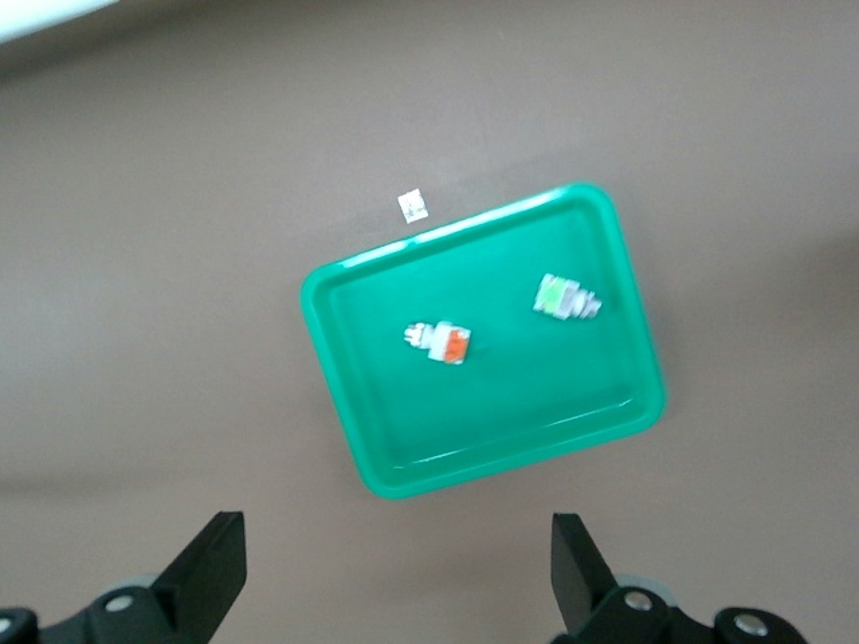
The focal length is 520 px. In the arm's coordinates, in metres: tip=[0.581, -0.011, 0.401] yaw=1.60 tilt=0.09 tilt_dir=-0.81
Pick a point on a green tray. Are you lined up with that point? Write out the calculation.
Green tray: at (404, 470)
Spot straight below the gripper: (449, 331)
Gap right in the image ~ -0.052 m
Gap up in the image ~ -0.159 m
Image right, in the arm's axes = (cos(yaw), sin(yaw)) = (cos(1.60), sin(1.60)) = (-0.029, 1.000)
Image up, in the arm's axes = (-sin(yaw), cos(yaw)) = (-1.000, -0.029)
Move = gap right * image right + gap up * image up = -0.052 * (-0.029, 1.000) + (-0.159) * (-1.000, -0.029) = (0.161, -0.047) m
Target = tip + move = (0.581, -0.011) + (0.161, -0.047) = (0.742, -0.058) m
Length of the move = sqrt(0.161**2 + (-0.047)**2) = 0.168 m
Lined up (within 0.02 m)? 0.168 >= 0.02, so no
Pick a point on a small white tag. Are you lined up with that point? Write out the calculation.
Small white tag: at (415, 204)
Spot straight below the gripper: (449, 331)
Gap right in the image ~ -0.035 m
Gap up in the image ~ 0.134 m
Image right, in the arm's axes = (cos(yaw), sin(yaw)) = (cos(1.60), sin(1.60)) = (-0.029, 1.000)
Image up, in the arm's axes = (-sin(yaw), cos(yaw)) = (-1.000, -0.029)
Move = gap right * image right + gap up * image up = -0.035 * (-0.029, 1.000) + 0.134 * (-1.000, -0.029) = (-0.133, -0.039) m
Target = tip + move = (0.581, -0.011) + (-0.133, -0.039) = (0.448, -0.050) m
Length of the move = sqrt((-0.133)**2 + (-0.039)**2) = 0.139 m
Lined up (within 0.02 m)? 0.139 >= 0.02, so no
